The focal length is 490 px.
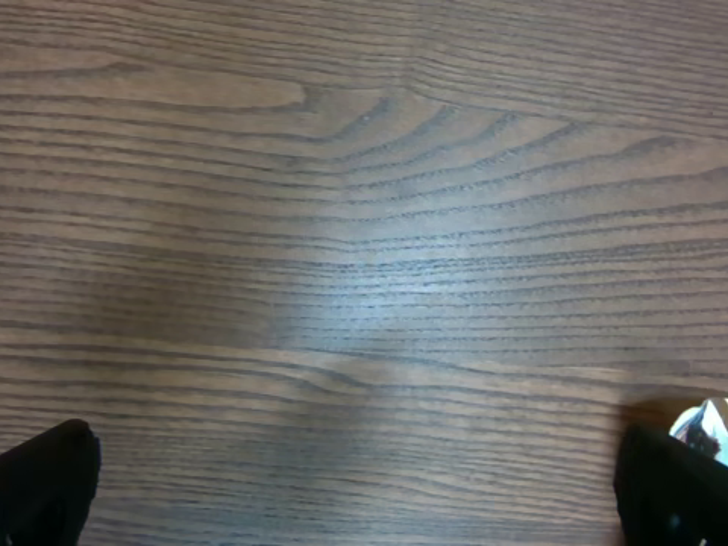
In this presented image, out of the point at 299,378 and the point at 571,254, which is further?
the point at 571,254

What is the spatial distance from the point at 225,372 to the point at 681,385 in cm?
22.1

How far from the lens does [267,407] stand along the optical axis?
219 mm

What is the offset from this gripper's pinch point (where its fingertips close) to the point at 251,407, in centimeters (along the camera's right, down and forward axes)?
(-4.7, 2.6, 12.3)

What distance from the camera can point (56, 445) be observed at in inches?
3.16

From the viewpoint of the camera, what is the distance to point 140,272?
0.709 feet

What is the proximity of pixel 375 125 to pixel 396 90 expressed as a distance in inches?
0.80

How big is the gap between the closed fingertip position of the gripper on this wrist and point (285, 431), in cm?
13.4

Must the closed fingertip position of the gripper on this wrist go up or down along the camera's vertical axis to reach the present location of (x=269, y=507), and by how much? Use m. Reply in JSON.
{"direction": "down", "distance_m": 0.070}

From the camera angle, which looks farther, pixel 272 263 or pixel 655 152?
pixel 655 152

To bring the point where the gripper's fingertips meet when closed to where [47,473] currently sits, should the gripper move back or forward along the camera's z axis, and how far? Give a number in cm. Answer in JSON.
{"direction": "back", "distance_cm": 1.8}

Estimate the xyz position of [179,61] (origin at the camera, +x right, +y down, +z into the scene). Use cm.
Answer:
(-8.5, -9.8, 22.5)

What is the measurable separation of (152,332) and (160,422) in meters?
0.04

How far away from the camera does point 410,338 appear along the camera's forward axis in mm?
230

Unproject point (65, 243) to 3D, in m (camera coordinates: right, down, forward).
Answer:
(-0.132, -0.013, 0.213)

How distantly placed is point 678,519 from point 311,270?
17.2cm

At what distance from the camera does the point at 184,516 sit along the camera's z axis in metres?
0.21

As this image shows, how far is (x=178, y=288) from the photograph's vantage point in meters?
0.22

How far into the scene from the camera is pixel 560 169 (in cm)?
24.5

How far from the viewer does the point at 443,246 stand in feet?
0.77

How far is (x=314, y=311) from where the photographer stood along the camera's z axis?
225 mm

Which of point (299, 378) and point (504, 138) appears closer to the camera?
point (299, 378)

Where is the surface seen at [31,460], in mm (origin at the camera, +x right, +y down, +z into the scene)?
(-52, 29, 74)

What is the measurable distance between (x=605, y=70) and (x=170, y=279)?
0.24 meters

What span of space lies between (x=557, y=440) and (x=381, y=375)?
0.09m
